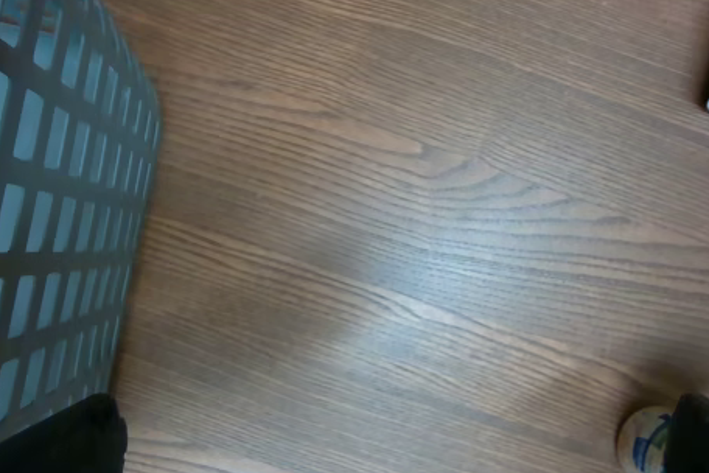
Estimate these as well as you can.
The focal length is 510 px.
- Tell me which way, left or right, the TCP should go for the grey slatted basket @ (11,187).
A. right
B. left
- B. left
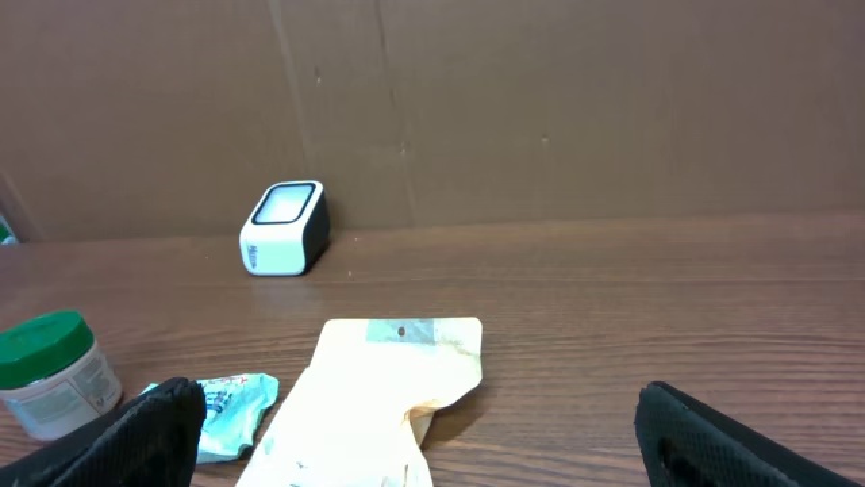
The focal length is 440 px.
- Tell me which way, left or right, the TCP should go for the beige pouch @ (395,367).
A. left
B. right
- A. left
